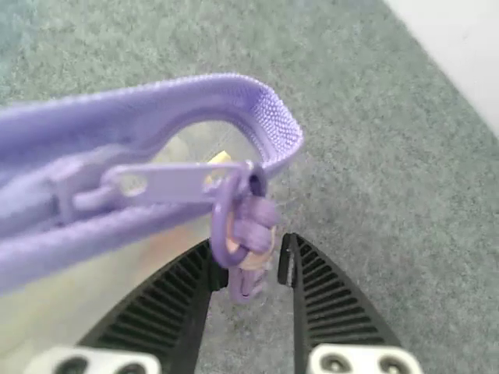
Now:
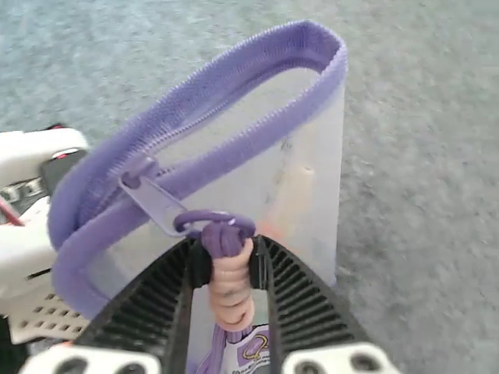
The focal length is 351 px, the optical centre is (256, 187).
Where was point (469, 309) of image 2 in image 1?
hidden
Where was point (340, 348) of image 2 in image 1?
on the gripper
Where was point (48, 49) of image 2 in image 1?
out of view
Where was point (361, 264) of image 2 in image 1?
hidden
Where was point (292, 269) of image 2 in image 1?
on the gripper
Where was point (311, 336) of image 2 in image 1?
on the gripper
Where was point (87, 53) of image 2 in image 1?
out of view
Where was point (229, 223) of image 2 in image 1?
moved
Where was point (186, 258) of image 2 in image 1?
on the gripper
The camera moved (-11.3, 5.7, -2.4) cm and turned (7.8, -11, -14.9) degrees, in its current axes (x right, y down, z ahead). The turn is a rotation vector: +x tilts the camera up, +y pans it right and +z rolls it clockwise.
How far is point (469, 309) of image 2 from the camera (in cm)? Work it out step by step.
Match in image 1: hidden, so can't triangulate
Estimated depth ≈ 28.1 cm
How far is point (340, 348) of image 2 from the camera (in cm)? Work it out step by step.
Match in image 1: it moves with the camera, so can't triangulate
Estimated depth ≈ 7.6 cm
